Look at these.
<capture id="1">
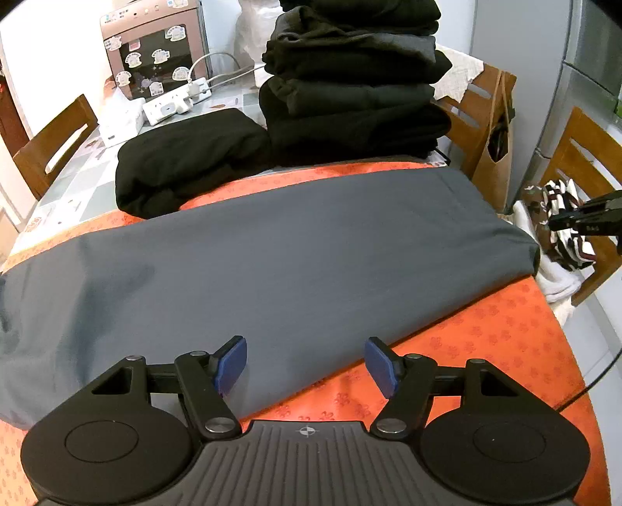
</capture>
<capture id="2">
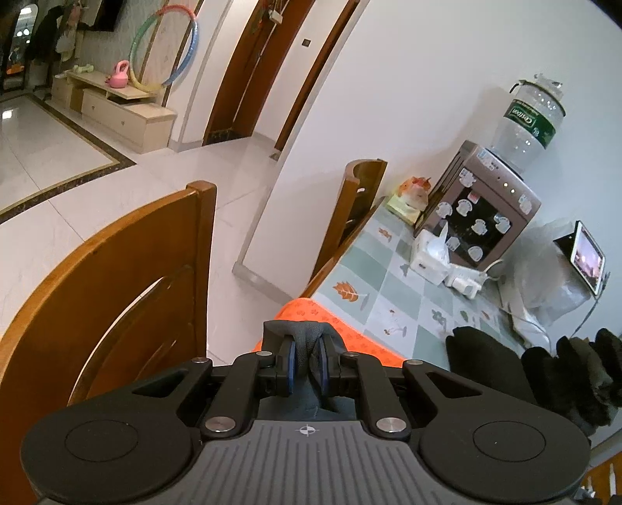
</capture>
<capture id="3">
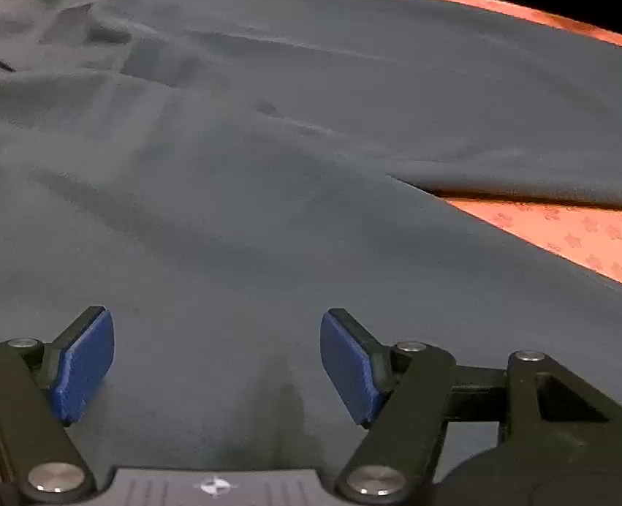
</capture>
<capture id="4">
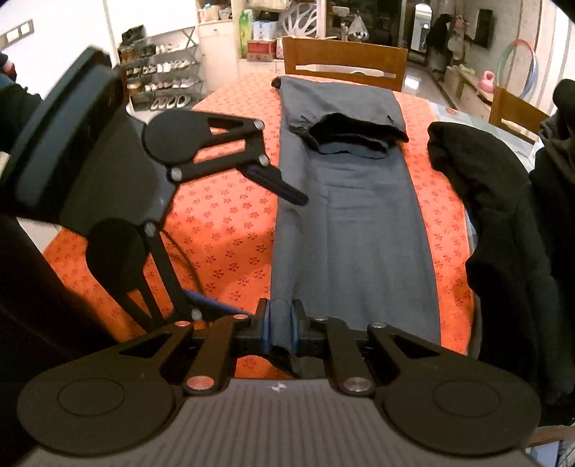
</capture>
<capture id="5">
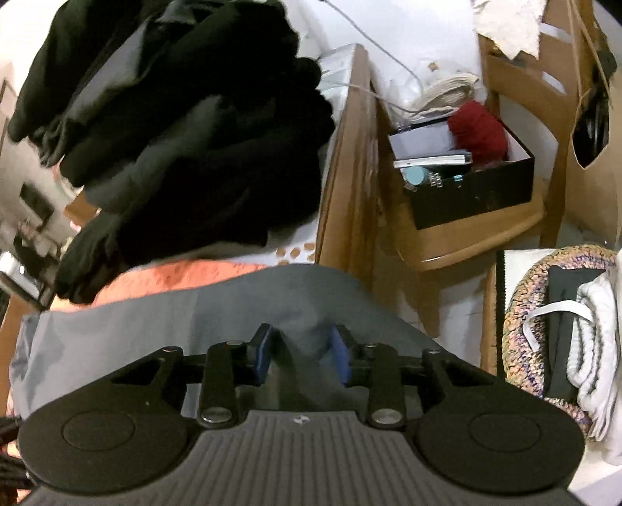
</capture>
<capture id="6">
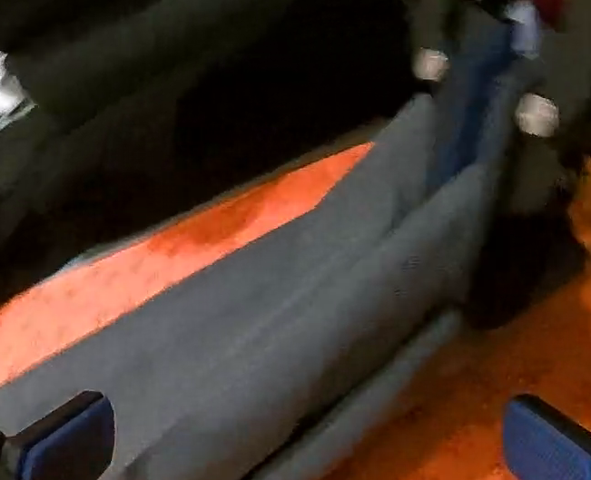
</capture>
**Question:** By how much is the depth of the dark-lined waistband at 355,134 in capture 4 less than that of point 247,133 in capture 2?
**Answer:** 2868 millimeters

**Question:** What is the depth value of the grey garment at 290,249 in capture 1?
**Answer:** about 286 millimeters

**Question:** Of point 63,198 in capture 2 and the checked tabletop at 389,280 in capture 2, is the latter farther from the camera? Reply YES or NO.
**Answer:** NO

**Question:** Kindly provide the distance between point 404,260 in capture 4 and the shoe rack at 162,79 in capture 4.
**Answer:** about 3097 millimeters

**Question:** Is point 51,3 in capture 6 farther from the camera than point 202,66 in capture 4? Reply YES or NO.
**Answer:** NO

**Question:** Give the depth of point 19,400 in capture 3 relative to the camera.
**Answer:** about 72 millimeters

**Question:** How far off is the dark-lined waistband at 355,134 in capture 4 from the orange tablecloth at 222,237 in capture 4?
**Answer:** about 270 millimeters

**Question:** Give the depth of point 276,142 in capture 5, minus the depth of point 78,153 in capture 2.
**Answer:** -1537 millimeters

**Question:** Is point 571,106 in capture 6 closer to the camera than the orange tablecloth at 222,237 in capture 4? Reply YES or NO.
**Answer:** YES

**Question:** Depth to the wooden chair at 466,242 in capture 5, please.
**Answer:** about 537 millimeters

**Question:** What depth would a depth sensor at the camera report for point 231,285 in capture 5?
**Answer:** about 168 millimeters

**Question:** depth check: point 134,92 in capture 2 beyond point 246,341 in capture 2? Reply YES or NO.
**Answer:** YES

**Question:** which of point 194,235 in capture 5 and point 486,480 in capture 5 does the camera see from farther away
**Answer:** point 194,235 in capture 5

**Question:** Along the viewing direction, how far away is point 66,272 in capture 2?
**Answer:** about 180 millimeters

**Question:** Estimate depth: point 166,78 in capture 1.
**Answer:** about 606 millimeters

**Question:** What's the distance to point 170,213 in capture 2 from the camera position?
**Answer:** about 297 millimeters

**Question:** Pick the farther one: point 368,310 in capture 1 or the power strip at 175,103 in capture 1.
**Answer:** the power strip at 175,103 in capture 1

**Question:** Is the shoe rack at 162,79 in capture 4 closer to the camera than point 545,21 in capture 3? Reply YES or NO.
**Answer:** NO

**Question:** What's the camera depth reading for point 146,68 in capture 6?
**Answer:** about 308 millimeters

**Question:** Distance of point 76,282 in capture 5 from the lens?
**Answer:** about 318 millimeters

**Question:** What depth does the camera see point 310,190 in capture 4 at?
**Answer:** about 336 millimeters

